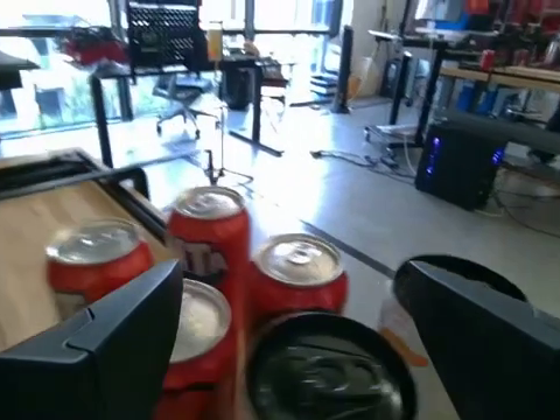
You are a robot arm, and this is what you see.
pixel (182, 64)/pixel (267, 113) farther from lens - pixel (267, 113)
pixel (383, 67)/pixel (481, 72) farther from lens - pixel (383, 67)
pixel (166, 274)/pixel (104, 202) farther from lens - pixel (104, 202)
distance camera to pixel (195, 26) - 2.41 m
pixel (104, 202) to pixel (182, 64) dist - 2.11 m
distance pixel (195, 26) to pixel (383, 67) - 4.13 m
